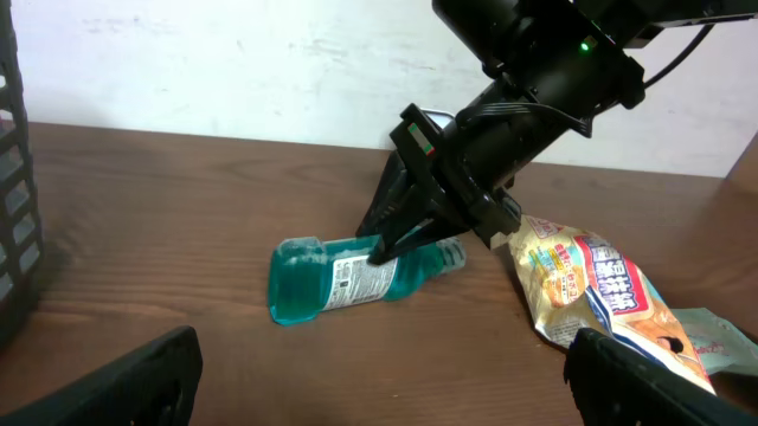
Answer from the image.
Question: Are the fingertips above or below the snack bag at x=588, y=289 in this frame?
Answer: Below.

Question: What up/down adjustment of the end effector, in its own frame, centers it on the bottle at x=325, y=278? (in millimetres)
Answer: Down 99 millimetres.

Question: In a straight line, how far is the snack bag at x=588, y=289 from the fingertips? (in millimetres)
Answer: 308 millimetres.

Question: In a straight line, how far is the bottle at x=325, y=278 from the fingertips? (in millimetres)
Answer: 199 millimetres.

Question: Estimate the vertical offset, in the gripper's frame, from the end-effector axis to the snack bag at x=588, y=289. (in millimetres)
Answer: Down 138 millimetres.

